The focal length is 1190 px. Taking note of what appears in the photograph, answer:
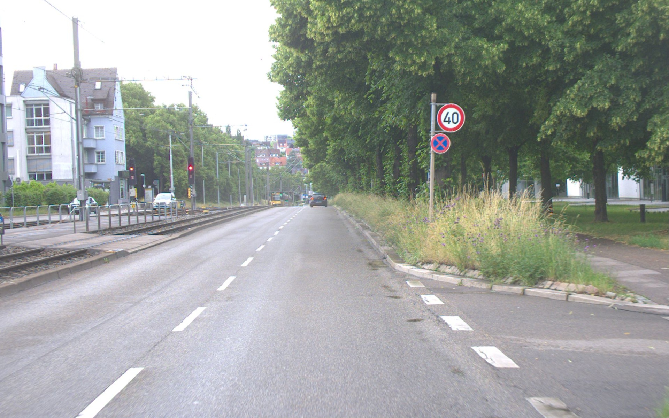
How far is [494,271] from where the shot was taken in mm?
19580

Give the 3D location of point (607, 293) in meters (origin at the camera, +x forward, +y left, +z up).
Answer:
(16.73, -3.86, -1.24)

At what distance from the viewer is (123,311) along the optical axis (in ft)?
52.6

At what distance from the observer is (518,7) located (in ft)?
98.3

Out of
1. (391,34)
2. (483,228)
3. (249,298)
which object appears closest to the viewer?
(249,298)

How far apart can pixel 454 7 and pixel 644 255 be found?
308 inches

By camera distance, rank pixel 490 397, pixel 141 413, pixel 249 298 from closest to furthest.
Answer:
pixel 141 413
pixel 490 397
pixel 249 298

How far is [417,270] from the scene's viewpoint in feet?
74.1

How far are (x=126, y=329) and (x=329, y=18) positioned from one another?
1528 cm

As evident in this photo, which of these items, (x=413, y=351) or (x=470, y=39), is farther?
(x=470, y=39)

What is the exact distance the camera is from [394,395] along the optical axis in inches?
362

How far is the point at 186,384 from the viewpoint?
9589mm

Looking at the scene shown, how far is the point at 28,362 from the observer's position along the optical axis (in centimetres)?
1099

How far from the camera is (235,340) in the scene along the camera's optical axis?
41.3ft

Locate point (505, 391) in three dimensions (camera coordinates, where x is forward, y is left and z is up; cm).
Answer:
(933, -135, -145)

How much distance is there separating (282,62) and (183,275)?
739 inches

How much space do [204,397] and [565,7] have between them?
23.0 metres

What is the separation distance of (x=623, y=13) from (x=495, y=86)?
17.6ft

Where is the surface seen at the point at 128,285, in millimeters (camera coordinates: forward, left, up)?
(20297, 3474, -1355)

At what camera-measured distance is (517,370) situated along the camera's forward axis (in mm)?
10401

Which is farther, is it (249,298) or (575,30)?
(575,30)

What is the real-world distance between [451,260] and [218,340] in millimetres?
9707
